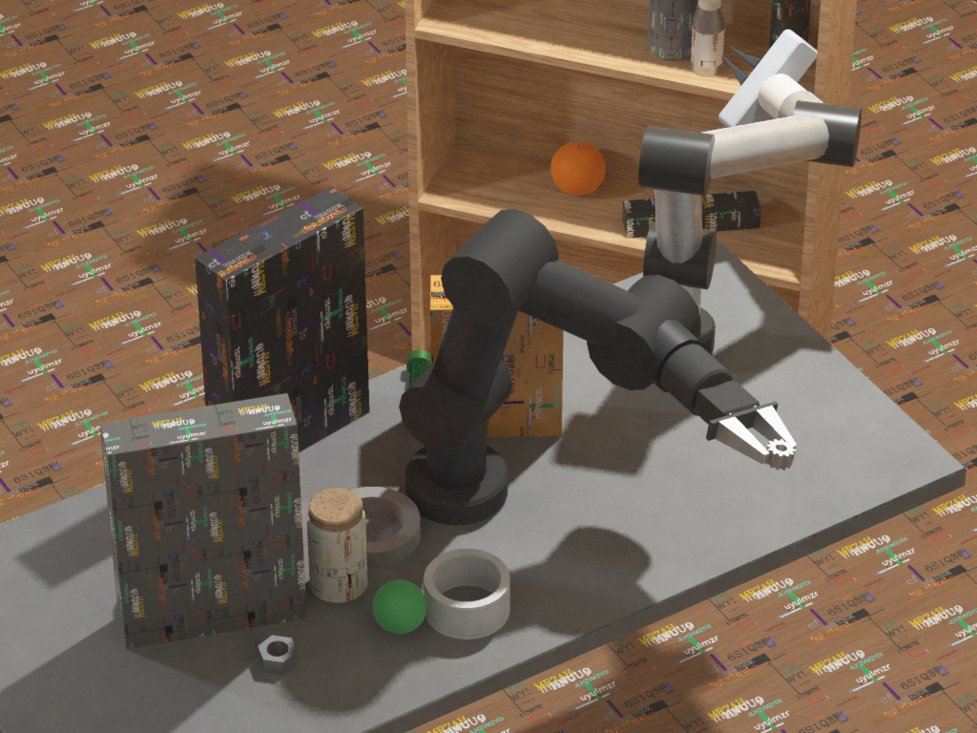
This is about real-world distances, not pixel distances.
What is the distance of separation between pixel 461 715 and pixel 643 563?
83.9 centimetres

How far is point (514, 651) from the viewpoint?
12.534 feet

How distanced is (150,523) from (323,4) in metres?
2.429

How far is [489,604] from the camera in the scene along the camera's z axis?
12.502ft

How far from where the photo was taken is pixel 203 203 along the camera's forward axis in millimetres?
5574

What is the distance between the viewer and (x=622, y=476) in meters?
4.040

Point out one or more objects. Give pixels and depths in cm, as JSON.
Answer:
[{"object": "gear", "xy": [780, 454], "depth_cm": 368.2}]

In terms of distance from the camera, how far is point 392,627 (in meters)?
3.812

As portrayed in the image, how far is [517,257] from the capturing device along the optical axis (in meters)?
3.726

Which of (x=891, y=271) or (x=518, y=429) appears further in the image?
(x=891, y=271)

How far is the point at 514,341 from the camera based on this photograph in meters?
3.999

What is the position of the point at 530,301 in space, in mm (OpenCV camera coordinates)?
(46, -71, 3759)

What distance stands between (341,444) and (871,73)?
202.8cm

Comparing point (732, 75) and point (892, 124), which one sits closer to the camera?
point (732, 75)

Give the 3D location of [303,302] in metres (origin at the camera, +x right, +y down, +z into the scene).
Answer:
(-0.209, -0.073, 3.942)

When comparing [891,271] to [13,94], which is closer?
[891,271]

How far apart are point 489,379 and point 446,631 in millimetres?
284

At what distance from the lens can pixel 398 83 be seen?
582.8 centimetres
